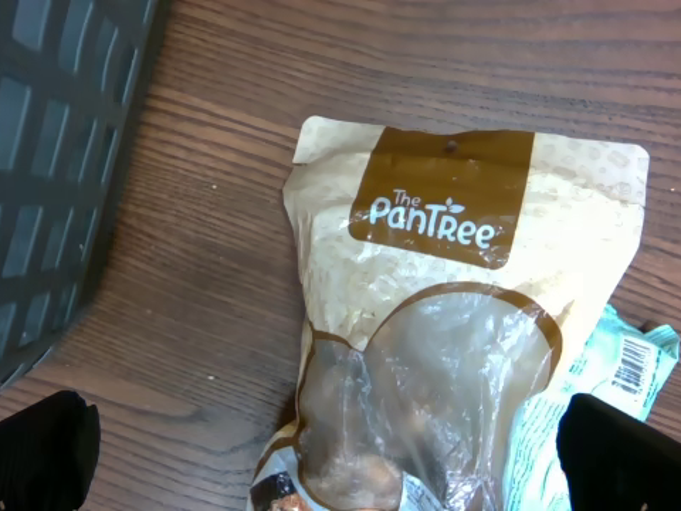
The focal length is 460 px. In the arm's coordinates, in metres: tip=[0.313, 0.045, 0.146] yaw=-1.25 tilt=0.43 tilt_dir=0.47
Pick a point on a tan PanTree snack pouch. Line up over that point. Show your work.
Tan PanTree snack pouch: at (470, 229)
Spot straight below the gripper: (326, 325)
Offset right in the picture ≈ 0.060 m
Offset up in the picture ≈ 0.043 m
Picture right, in the arm's axes = (cos(yaw), sin(yaw)) = (cos(-1.25), sin(-1.25)) = (0.315, -0.949)
Picture up, in the arm's axes = (-sin(yaw), cos(yaw)) = (0.949, 0.315)
Move = offset right × picture right + offset up × picture up = 0.060 × (0.315, -0.949) + 0.043 × (0.949, 0.315) = (0.060, -0.043) m
Target = tip + move = (0.313, 0.045) + (0.060, -0.043) = (0.373, 0.002) m
Length of the move = √(0.060² + (-0.043)²) = 0.074 m
Lined up already (within 0.02 m)? 0.074 ≥ 0.02, so no
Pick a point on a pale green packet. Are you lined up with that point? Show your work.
Pale green packet: at (620, 369)
Spot straight below the gripper: (326, 325)
Offset right in the picture ≈ 0.139 m
Offset up in the picture ≈ -0.021 m
Picture right, in the arm's axes = (cos(yaw), sin(yaw)) = (cos(-1.25), sin(-1.25)) = (0.315, -0.949)
Picture up, in the arm's axes = (-sin(yaw), cos(yaw)) = (0.949, 0.315)
Move = offset right × picture right + offset up × picture up = 0.139 × (0.315, -0.949) + (-0.021) × (0.949, 0.315) = (0.024, -0.139) m
Target = tip + move = (0.313, 0.045) + (0.024, -0.139) = (0.337, -0.094) m
Length of the move = √(0.024² + (-0.139)²) = 0.141 m
Lined up (within 0.02 m)? 0.141 ≥ 0.02, so no
